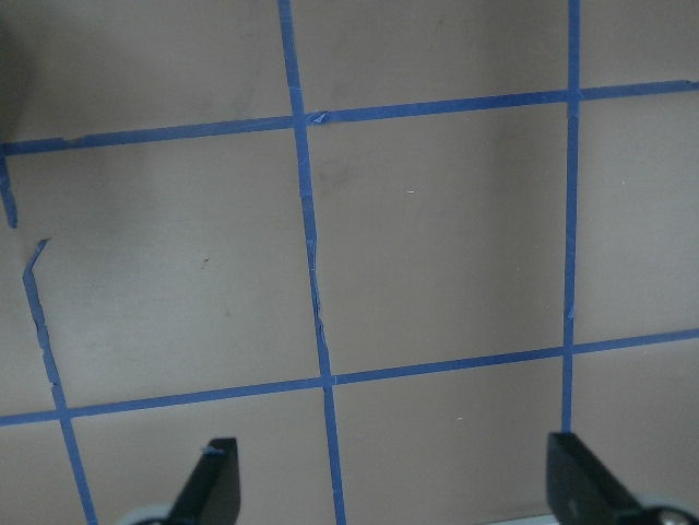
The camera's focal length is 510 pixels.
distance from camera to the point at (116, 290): 44 cm
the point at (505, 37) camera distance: 42 cm
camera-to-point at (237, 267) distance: 45 cm
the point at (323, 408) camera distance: 49 cm
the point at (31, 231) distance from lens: 42 cm
